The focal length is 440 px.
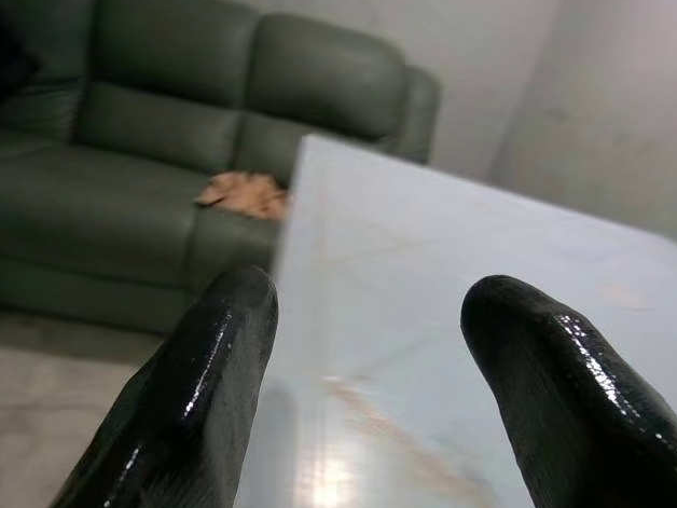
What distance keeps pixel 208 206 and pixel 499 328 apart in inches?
41.63

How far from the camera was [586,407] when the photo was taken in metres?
0.062

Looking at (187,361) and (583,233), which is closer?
(187,361)

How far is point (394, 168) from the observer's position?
0.748 meters

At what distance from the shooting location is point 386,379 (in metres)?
0.259

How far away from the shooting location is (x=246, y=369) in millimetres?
76

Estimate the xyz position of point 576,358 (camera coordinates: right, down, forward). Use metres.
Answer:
(0.036, 0.016, 0.066)

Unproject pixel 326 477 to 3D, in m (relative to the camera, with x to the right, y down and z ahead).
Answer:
(-0.005, 0.096, 0.190)

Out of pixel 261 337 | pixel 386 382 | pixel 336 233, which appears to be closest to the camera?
pixel 261 337

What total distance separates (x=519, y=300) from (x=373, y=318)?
0.773ft

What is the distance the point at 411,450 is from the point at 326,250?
0.695ft

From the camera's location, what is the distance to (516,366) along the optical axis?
3.17 inches

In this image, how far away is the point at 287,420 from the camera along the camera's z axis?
21.2 cm

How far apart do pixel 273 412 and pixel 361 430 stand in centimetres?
4.5

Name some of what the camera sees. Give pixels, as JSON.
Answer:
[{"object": "tan cloth", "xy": [247, 195]}]

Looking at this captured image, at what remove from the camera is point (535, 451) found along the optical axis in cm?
7.4

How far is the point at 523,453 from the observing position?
7.9 cm

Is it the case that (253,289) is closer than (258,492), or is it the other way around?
(253,289)
